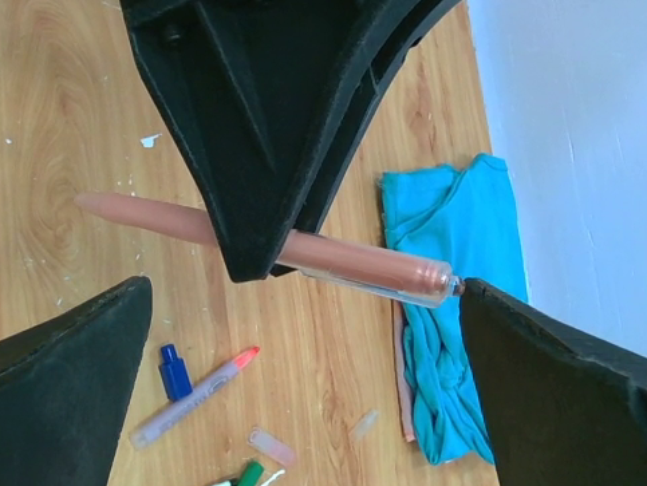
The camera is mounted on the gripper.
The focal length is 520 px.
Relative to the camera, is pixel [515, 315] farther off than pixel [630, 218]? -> no
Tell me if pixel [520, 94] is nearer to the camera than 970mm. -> yes
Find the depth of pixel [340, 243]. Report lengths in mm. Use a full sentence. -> The z-distance from the camera to pixel [340, 243] is 152mm.
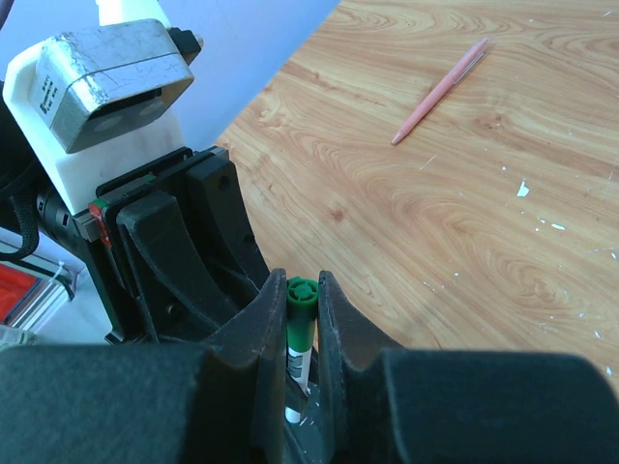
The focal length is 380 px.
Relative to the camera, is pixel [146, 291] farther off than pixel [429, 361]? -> yes
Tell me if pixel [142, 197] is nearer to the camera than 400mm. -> yes
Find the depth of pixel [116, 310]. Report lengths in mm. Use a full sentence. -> The z-distance from the camera to pixel [116, 310] is 178mm.
